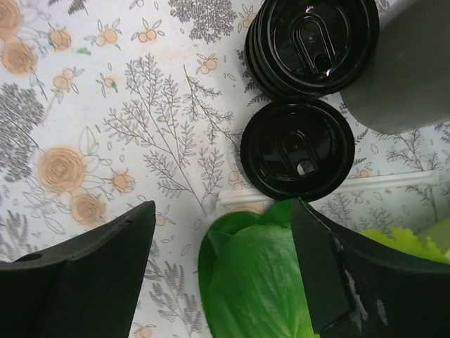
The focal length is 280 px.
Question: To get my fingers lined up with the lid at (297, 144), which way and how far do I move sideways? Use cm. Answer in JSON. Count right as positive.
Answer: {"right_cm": 6.3}

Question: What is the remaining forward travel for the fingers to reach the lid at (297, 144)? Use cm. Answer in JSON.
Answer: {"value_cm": 9.0}

